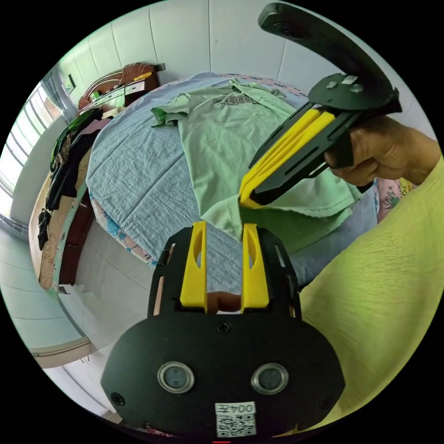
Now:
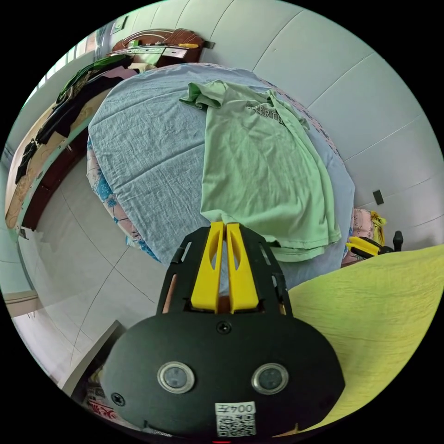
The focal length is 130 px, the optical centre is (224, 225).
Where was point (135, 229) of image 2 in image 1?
[146, 252]
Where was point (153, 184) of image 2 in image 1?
[150, 208]
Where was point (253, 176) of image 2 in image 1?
[242, 162]
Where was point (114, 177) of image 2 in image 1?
[118, 214]
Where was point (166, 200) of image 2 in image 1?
[165, 217]
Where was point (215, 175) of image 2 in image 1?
[203, 177]
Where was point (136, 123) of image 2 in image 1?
[123, 163]
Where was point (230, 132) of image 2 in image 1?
[206, 133]
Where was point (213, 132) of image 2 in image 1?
[189, 140]
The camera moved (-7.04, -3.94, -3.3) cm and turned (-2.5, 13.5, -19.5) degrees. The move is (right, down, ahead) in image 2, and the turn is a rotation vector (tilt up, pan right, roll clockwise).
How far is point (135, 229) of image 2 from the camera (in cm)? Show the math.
Same point in image 1: (146, 252)
Lens distortion: too large to triangulate
Depth by eye: about 31.6 cm
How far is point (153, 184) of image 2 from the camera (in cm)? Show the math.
Same point in image 1: (150, 208)
Lens distortion: too large to triangulate
Depth by eye: about 34.7 cm
